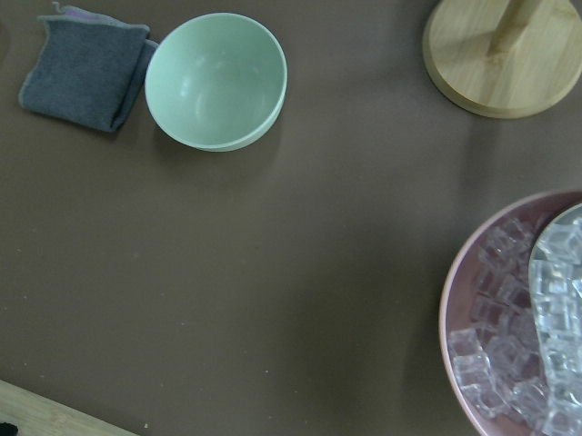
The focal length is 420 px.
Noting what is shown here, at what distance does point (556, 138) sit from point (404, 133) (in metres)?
0.132

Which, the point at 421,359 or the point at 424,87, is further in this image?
the point at 424,87

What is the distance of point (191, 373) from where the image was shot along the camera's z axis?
0.392 meters

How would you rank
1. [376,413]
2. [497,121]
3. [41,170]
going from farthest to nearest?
[41,170] → [497,121] → [376,413]

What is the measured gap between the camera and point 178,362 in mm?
396

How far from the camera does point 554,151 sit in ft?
1.226

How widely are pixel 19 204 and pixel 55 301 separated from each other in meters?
0.120

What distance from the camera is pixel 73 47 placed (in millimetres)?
484

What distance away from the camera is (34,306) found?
433 millimetres

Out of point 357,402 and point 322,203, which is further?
point 322,203

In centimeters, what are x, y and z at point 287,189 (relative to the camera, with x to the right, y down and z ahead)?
(-0.4, -2.7, 41.1)

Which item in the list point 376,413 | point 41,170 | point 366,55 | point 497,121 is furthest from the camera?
point 41,170

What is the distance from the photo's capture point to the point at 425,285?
0.370m

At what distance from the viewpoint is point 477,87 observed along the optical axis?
39.1 cm

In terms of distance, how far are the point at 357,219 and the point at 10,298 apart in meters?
0.369

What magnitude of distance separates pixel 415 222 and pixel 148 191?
0.268 meters

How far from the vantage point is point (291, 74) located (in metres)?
0.438

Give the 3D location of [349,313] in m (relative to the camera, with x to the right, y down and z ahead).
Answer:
(0.051, 0.087, 0.376)

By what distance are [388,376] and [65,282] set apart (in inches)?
13.06

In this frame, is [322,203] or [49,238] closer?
[322,203]

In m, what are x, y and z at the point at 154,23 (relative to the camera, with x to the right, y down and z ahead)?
(-0.158, -0.222, 0.482)

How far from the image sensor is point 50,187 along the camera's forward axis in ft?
1.504

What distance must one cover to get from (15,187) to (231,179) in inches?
9.82
